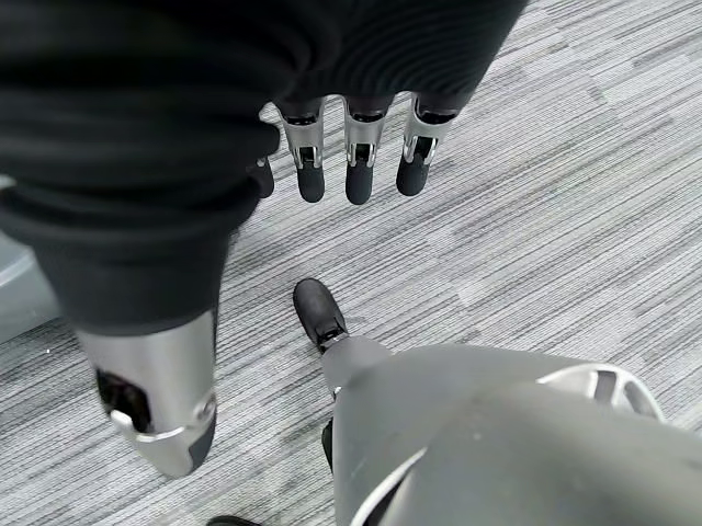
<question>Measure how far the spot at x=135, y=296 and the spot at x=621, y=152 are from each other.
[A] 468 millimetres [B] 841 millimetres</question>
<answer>B</answer>
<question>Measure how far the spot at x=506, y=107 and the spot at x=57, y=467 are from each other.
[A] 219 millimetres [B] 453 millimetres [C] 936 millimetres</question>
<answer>C</answer>
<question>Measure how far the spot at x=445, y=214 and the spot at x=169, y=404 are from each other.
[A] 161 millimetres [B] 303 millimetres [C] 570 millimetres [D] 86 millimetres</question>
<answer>C</answer>
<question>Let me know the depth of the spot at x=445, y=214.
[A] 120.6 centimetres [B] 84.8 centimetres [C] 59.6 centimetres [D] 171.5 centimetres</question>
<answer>C</answer>
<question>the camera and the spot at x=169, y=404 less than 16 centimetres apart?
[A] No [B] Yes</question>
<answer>B</answer>
